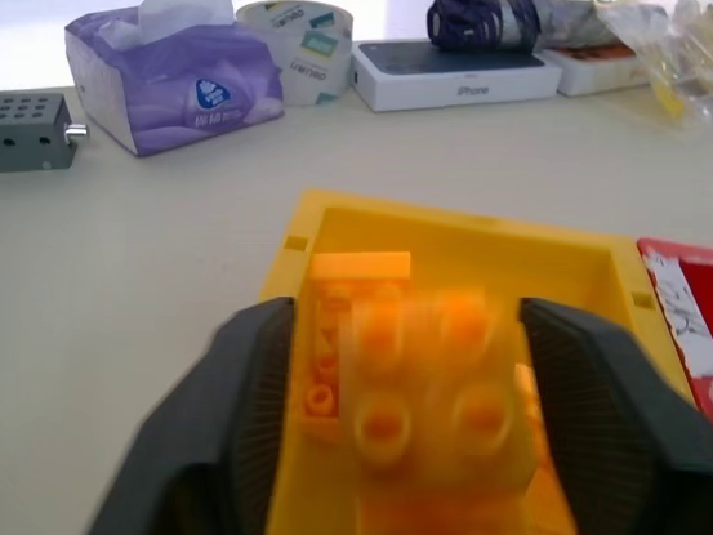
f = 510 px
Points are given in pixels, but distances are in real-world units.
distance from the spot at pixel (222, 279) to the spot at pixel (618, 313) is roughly 7.1 in
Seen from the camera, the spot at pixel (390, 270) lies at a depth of 6.1 in.
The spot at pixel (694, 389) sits 5.1 in from the camera.
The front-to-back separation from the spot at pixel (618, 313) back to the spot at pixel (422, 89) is 10.0 in.
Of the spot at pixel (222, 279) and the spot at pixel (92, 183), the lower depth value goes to the spot at pixel (222, 279).
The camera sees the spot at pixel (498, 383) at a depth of 4.2 in.
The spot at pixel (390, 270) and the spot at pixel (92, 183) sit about 9.7 in from each other.
